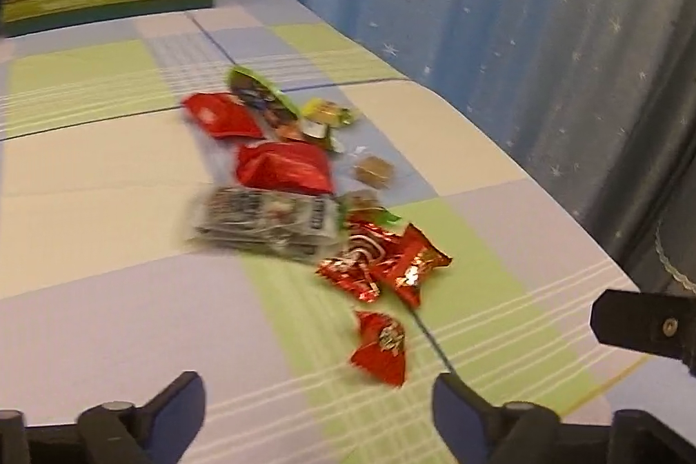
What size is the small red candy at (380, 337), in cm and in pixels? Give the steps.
Physical span ≈ 3.0 cm
Opposite edges: (376, 378), (383, 315)
Span in the image = √((383 − 376)² + (378 − 315)²) = 63 px
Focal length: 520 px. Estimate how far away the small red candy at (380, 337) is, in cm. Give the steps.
Distance = focal length × physical span / span in the image = 520 × 3.0 / 63 = 24.8 cm
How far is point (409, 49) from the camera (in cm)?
88.3
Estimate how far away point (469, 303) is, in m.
0.279
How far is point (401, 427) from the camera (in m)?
0.218
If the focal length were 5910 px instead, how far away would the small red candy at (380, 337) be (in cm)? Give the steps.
Distance = focal length × physical span / span in the image = 5910 × 3.0 / 63 = 281.4 cm
